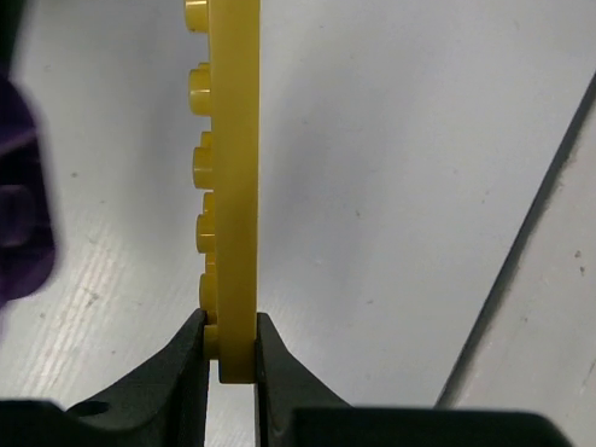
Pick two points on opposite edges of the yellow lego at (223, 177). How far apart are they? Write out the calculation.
Real size ≈ 1.5 cm
Endpoints: (193, 177), (257, 177)
Size in pixels = 257 − 193 = 64 px
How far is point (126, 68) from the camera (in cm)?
28.3
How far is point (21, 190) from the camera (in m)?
0.11
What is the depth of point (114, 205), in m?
0.29
